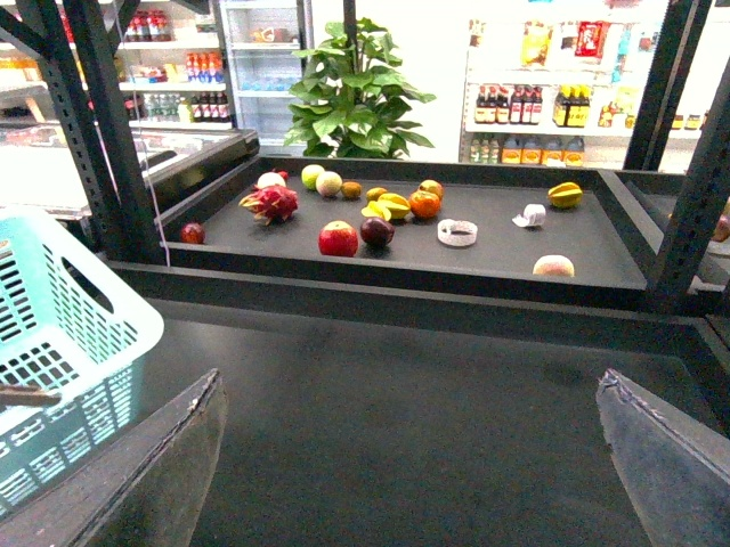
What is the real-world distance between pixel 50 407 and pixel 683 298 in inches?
36.40

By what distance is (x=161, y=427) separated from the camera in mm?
78

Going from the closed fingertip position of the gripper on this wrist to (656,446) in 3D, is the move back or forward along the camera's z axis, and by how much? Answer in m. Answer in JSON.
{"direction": "back", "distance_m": 0.020}

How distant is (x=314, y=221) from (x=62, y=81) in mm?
658

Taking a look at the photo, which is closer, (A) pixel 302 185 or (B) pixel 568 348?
(B) pixel 568 348

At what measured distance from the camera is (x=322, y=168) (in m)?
1.521

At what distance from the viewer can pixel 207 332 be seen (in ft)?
2.842

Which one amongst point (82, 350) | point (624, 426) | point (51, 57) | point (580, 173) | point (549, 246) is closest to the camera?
point (624, 426)

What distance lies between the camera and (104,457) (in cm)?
6.8

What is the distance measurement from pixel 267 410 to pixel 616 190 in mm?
1132

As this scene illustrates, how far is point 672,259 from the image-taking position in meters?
0.759

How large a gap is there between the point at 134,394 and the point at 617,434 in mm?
457

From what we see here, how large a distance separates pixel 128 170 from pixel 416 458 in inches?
30.06

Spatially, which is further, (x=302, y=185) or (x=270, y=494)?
(x=302, y=185)

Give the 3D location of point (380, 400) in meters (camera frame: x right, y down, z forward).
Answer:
(0.023, 0.190, 0.711)

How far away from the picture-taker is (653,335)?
2.543 feet

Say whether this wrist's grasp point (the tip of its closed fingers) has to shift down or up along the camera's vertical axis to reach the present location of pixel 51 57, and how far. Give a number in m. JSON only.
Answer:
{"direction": "up", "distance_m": 0.396}

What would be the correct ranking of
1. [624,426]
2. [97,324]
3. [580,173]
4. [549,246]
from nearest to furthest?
[624,426] → [97,324] → [549,246] → [580,173]

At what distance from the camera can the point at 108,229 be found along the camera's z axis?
3.110 ft

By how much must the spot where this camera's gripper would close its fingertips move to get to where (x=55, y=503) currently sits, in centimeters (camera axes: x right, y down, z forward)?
(-5.1, 0.9, -3.8)

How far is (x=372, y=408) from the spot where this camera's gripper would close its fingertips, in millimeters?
624

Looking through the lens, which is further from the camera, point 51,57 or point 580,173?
point 580,173

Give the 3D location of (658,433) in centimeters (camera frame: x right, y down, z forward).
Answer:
(5.2, 2.8, 8.0)

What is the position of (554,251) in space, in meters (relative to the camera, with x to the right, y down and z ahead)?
(0.463, -0.068, 1.108)

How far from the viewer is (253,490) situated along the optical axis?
0.587m

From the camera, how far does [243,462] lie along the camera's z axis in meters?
0.623

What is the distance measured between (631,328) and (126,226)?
101.1cm
